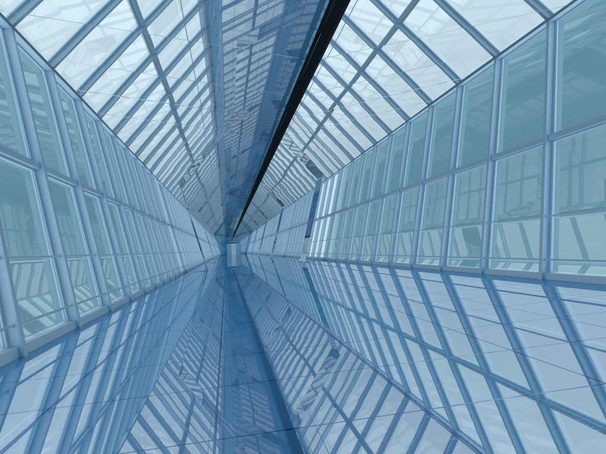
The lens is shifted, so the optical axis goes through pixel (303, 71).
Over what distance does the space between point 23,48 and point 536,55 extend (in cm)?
4471

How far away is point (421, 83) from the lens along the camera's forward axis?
11.8 metres

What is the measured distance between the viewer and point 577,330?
397 centimetres

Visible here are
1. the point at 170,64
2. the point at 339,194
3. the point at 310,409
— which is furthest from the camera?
the point at 339,194

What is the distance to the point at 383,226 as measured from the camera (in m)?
31.2

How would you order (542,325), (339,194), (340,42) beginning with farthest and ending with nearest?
(339,194)
(340,42)
(542,325)

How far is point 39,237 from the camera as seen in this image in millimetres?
22393

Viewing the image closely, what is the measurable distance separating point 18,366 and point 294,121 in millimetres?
7938

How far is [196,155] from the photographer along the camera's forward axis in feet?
56.7

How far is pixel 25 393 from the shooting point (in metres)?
3.44

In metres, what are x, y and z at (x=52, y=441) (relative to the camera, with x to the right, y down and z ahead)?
(-1.23, 1.82, 2.46)

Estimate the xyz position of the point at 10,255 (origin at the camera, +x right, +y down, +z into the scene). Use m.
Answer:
(-13.73, 8.66, 23.56)

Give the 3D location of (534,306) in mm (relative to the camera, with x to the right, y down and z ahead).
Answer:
(2450, 2493, 5299)

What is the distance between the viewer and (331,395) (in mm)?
2811

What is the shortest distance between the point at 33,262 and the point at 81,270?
4.29m

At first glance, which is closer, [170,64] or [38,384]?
[38,384]

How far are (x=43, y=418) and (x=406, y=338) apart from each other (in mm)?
2727

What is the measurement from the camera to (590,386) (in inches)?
102

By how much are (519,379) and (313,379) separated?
1221mm

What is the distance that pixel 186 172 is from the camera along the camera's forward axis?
21.4 meters

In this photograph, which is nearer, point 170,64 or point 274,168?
point 170,64

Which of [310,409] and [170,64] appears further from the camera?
[170,64]

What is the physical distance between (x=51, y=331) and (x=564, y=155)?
139 ft
